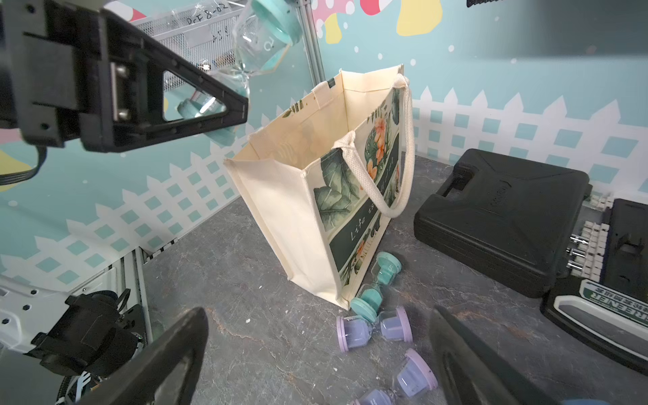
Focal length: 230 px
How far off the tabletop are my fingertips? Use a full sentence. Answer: To bring its tips level with the tabletop, the hand must descend 28.0 cm.
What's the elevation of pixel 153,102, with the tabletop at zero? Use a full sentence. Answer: Pixel 153,102 is 35.6 cm above the tabletop.
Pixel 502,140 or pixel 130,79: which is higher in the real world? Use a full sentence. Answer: The one that's higher is pixel 130,79.
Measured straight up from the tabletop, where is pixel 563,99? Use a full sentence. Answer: Measured up from the tabletop, pixel 563,99 is at 15.2 cm.
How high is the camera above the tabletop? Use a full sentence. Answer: The camera is 37.8 cm above the tabletop.
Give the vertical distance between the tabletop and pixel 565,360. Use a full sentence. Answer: Relative to the tabletop, the height of pixel 565,360 is 0.0 cm.
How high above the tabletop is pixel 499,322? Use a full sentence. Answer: Measured up from the tabletop, pixel 499,322 is at 0.0 cm.
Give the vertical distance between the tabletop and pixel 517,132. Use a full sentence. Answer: Pixel 517,132 is 8.4 cm above the tabletop.
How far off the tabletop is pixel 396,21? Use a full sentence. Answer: Measured up from the tabletop, pixel 396,21 is at 29.1 cm.
